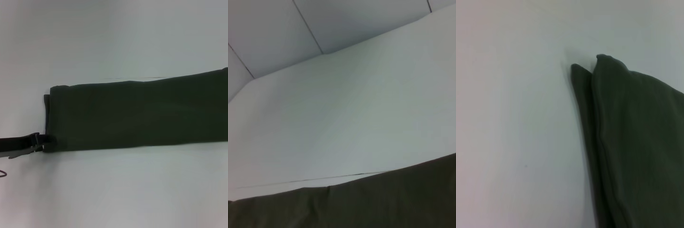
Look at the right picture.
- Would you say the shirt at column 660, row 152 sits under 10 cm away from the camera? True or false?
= false
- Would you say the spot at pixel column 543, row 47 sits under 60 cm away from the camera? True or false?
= true
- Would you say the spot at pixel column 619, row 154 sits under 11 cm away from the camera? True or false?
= false
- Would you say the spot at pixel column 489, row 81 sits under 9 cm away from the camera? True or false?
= false
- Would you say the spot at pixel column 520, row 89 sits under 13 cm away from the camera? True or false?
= false
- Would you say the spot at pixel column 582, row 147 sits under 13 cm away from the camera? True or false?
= false
